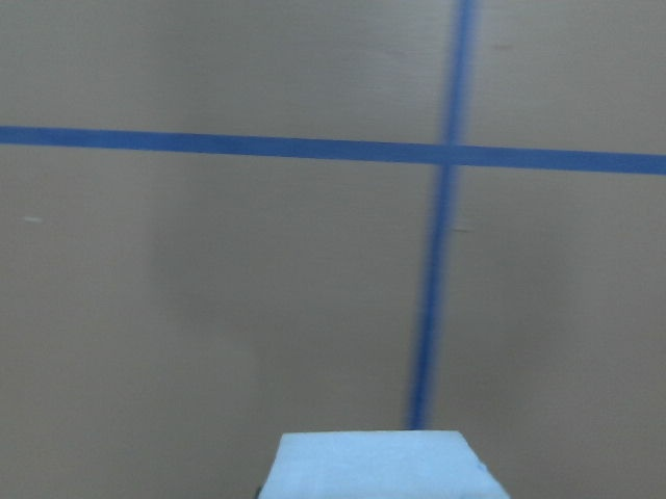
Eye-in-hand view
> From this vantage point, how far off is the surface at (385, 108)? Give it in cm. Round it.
25cm
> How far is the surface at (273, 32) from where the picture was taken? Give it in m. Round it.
0.25m
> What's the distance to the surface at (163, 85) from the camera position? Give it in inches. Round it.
10in
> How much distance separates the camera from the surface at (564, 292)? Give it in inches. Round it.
10in
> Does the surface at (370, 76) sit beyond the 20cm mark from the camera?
yes
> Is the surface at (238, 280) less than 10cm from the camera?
no
